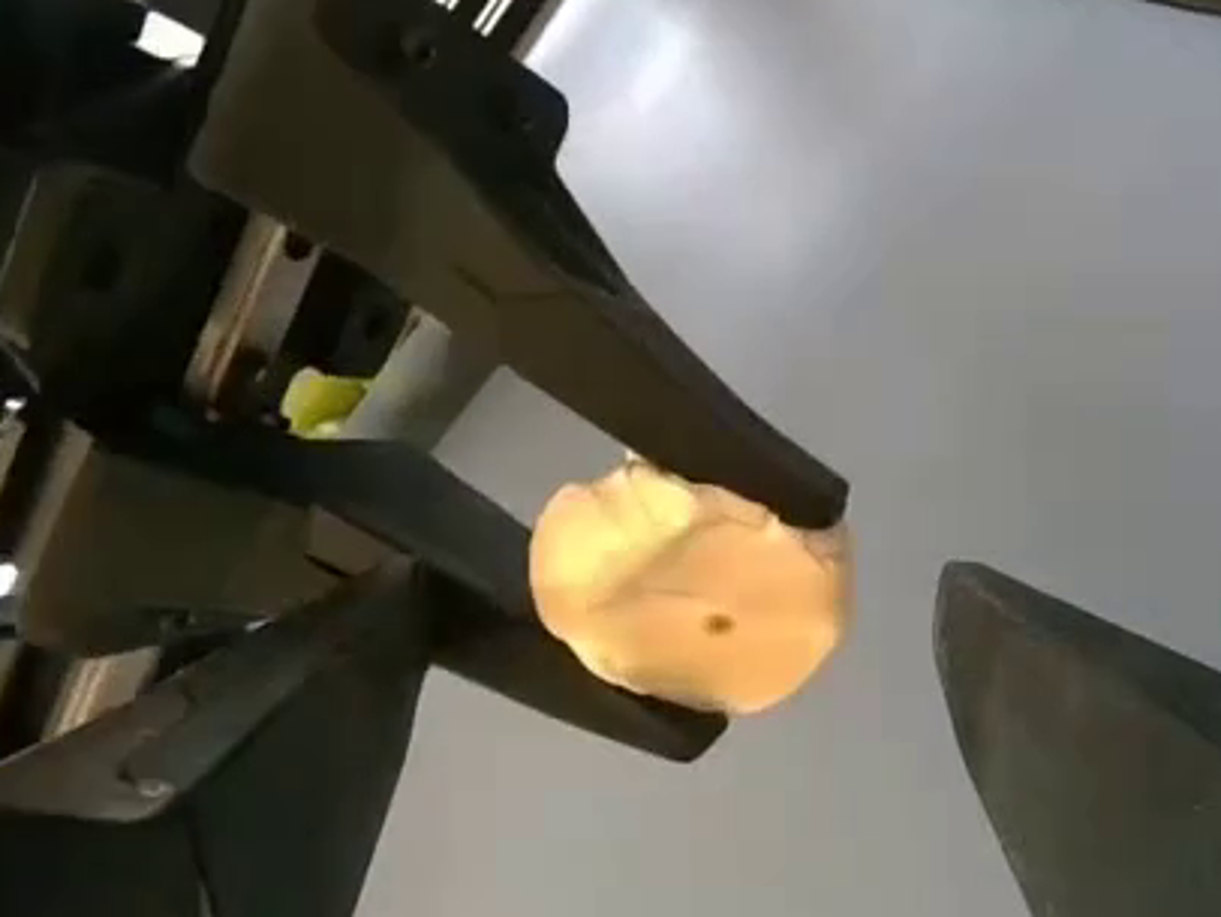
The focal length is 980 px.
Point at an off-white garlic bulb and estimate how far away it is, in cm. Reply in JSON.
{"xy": [690, 584], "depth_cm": 9.2}
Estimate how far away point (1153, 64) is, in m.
0.34
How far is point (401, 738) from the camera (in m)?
0.09
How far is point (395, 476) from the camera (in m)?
0.12
